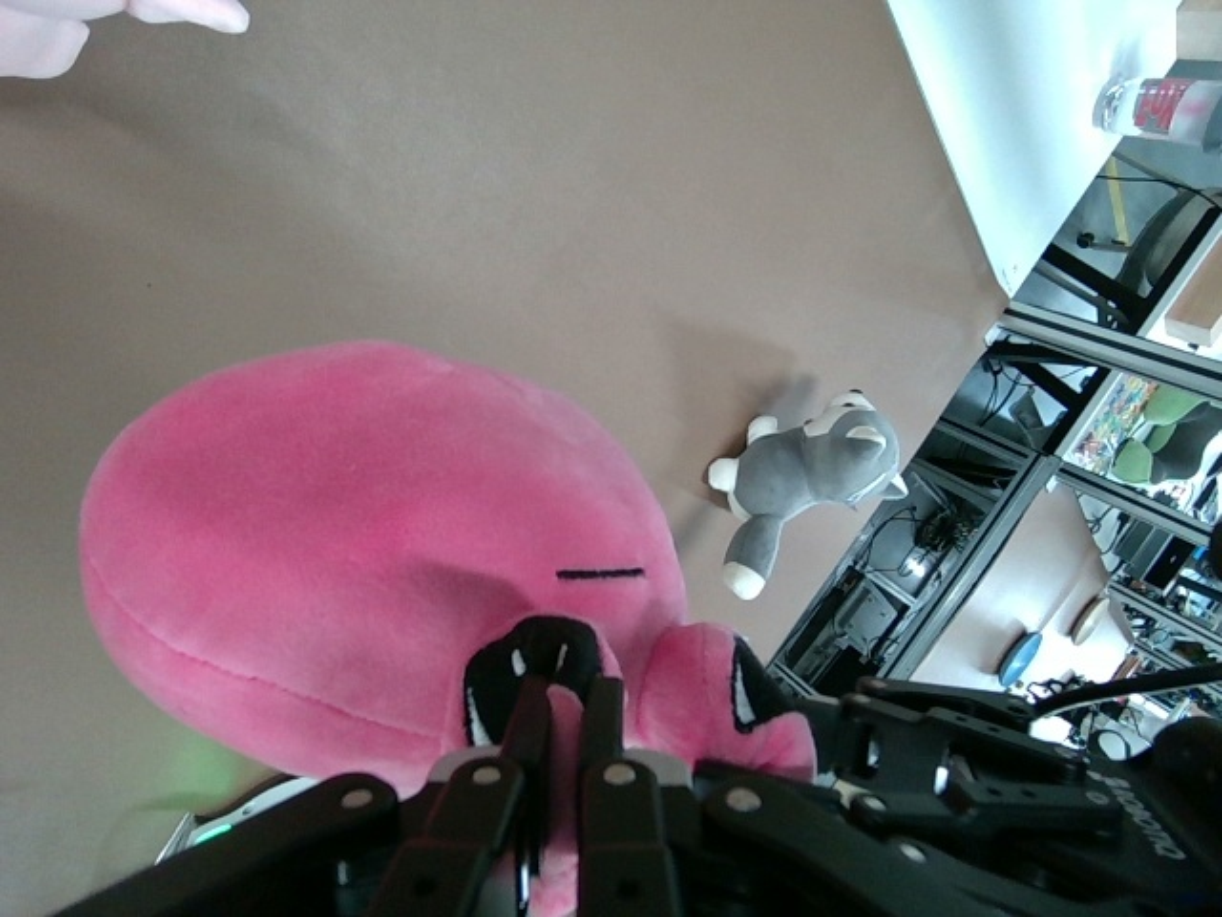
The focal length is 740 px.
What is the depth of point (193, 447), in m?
0.188
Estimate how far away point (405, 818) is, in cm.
11.4
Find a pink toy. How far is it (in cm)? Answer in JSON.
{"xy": [340, 539], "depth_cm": 18.6}
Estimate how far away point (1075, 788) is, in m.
0.213
